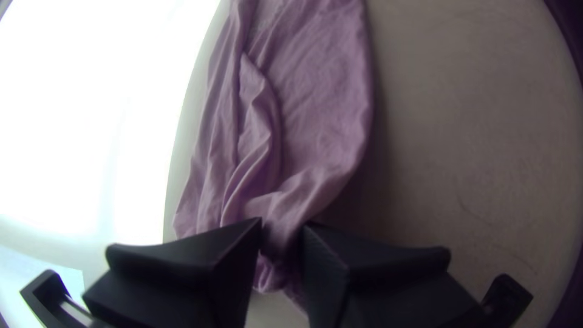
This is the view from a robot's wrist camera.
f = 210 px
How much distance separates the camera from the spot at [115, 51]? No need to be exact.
Depth: 48 cm.

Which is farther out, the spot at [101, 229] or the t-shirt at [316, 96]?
The spot at [101, 229] lies farther out.

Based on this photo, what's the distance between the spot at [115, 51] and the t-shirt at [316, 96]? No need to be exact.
My estimate is 76 cm.

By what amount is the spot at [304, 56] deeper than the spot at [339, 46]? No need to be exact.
By about 3 cm.

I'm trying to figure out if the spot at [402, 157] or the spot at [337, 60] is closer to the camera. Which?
Pretty sure it's the spot at [402, 157].

